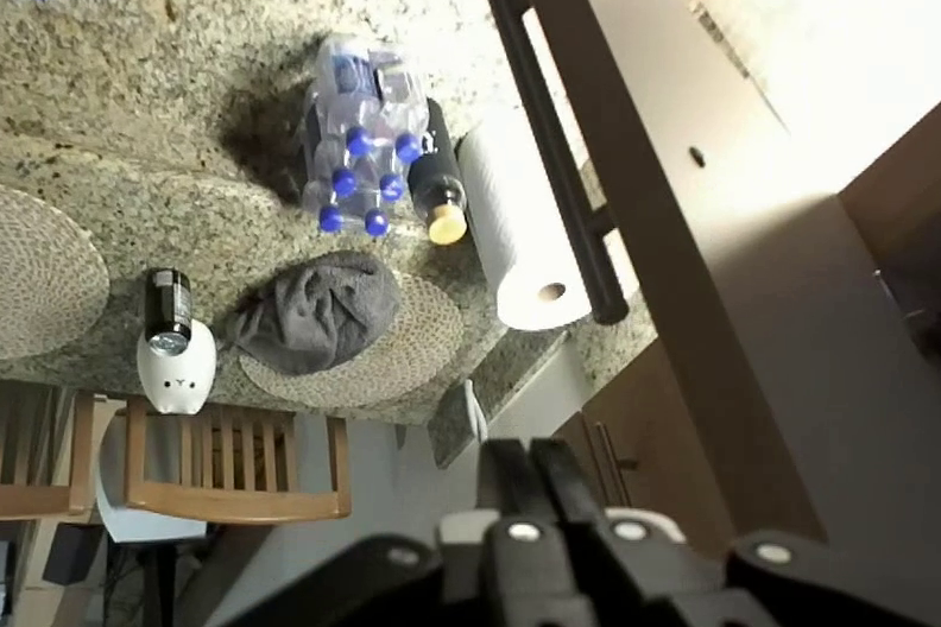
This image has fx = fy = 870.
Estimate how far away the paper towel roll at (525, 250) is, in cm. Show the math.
Real size ≈ 31.7 cm
Endpoints: (486, 118), (550, 330)
Size in pixels = √((550 − 486)² + (330 − 118)²) = 221 px
Distance = focal length × real size / size in pixels = 870 × 31.7 / 221 = 124.8 cm
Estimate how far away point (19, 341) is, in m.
1.350
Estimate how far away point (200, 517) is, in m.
1.733
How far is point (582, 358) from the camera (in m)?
1.330
